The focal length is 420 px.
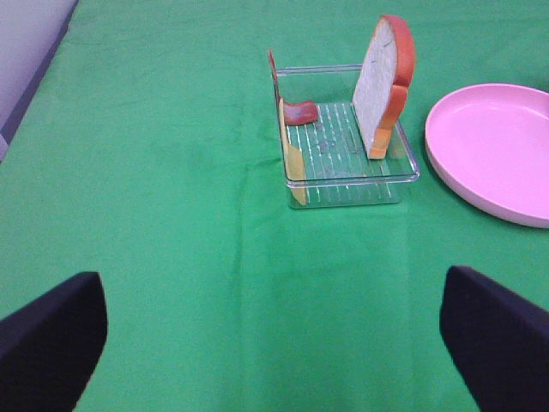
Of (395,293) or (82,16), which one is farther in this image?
(82,16)

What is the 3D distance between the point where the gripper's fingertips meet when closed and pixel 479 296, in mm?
53

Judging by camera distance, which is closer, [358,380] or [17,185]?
[358,380]

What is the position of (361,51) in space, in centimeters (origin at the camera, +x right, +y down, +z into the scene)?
(13.3, -20.3, 63.7)

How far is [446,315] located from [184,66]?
56.3 cm

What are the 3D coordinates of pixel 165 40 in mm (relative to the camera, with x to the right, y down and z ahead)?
(-164, -225, 654)

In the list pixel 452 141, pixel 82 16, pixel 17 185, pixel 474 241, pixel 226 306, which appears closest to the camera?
pixel 226 306

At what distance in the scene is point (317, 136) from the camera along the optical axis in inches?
20.30

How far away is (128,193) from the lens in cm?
45.9

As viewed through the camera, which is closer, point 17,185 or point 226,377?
point 226,377

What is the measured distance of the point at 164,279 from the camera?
1.289ft

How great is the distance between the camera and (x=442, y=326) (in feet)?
0.402

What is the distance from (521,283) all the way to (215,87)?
1.386ft

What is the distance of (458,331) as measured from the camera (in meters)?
0.113

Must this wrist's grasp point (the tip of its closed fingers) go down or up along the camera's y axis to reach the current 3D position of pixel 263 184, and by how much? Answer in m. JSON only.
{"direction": "up", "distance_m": 0.035}

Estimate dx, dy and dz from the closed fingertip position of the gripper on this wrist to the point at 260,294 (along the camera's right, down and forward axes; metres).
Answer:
(-0.011, 0.066, 0.263)

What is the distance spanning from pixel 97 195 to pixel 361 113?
1.032ft

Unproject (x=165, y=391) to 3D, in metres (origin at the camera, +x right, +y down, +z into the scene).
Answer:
(-0.083, 0.159, 0.331)

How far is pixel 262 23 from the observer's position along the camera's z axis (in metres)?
0.687

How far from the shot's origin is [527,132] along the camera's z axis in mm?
512

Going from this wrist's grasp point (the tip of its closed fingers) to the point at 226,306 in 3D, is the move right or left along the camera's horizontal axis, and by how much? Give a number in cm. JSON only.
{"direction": "left", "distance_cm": 4.1}

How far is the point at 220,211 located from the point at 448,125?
0.966 feet

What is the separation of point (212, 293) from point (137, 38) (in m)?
0.452

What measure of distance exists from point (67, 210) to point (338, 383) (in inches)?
12.39

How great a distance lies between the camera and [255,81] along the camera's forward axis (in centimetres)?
58.9

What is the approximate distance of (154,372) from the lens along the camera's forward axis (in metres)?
0.341

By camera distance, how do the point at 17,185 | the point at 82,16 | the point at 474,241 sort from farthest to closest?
the point at 82,16 > the point at 17,185 > the point at 474,241
